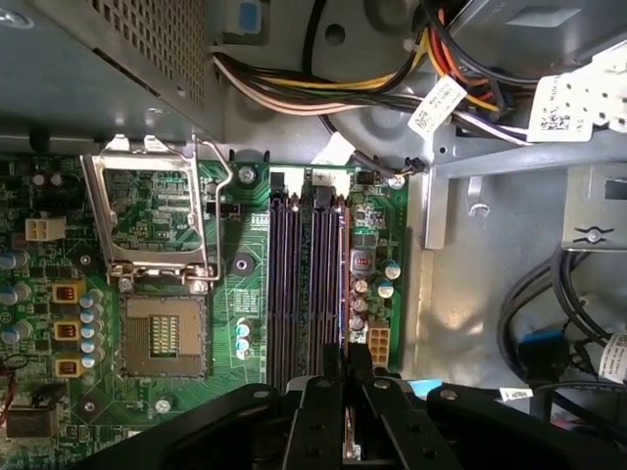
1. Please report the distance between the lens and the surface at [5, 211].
roughly 7.1in
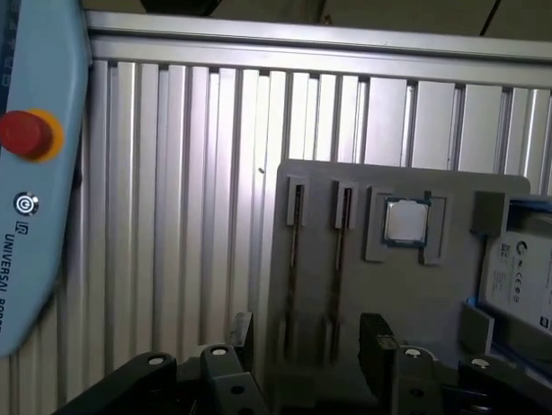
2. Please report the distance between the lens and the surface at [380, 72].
roughly 11.1in
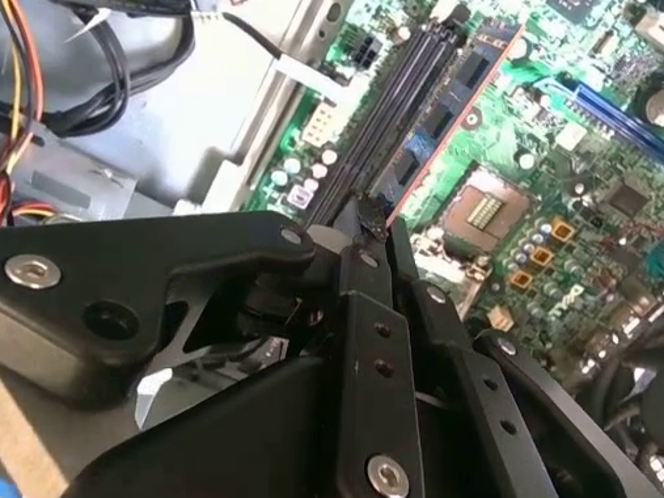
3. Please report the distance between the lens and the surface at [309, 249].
roughly 4.4in
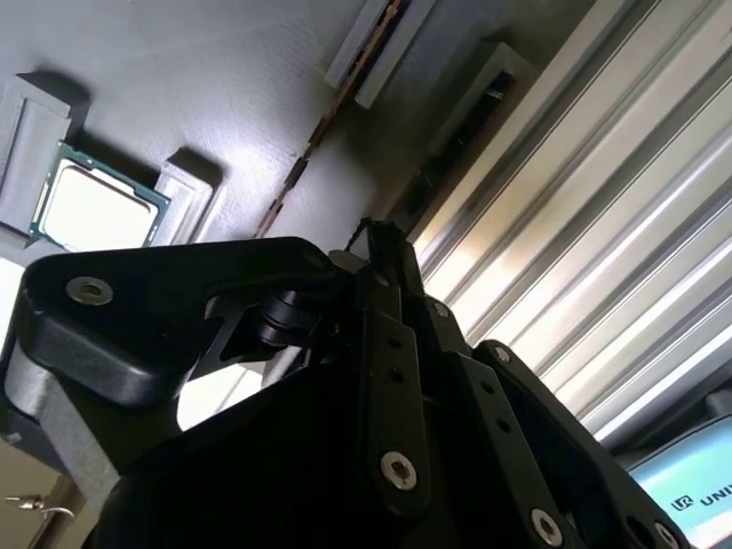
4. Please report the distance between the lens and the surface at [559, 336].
roughly 8.1in
